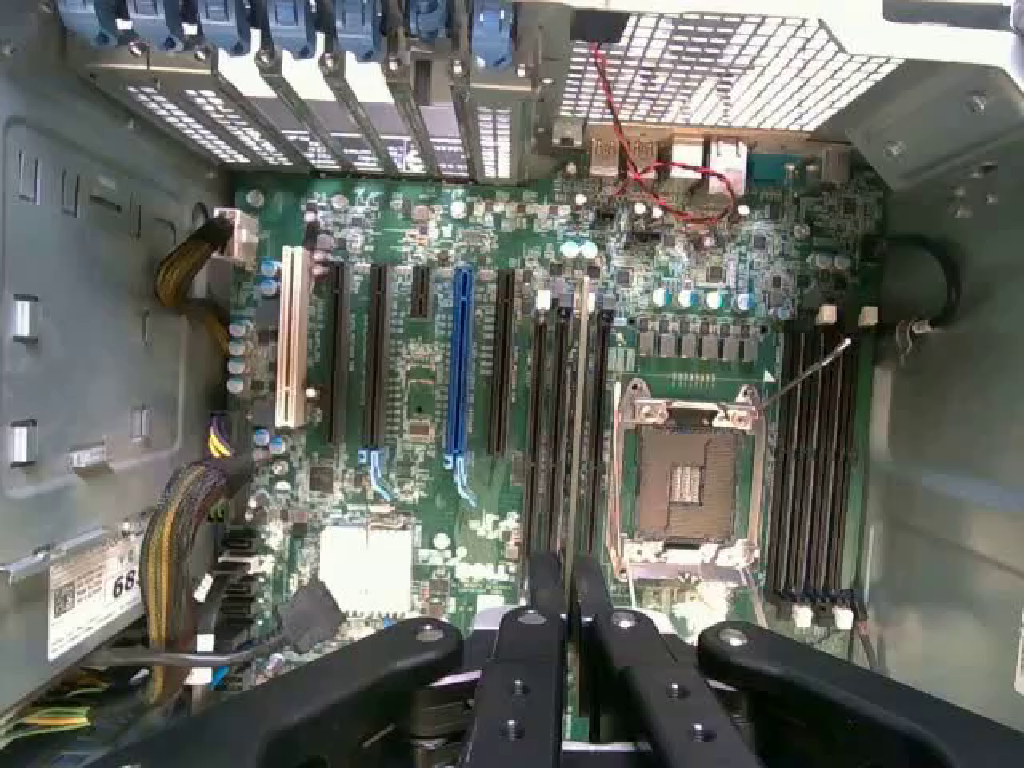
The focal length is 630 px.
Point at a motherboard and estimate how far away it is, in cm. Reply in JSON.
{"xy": [482, 376], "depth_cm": 30.5}
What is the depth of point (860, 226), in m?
0.306
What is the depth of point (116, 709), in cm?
24.8
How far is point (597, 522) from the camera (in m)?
0.308
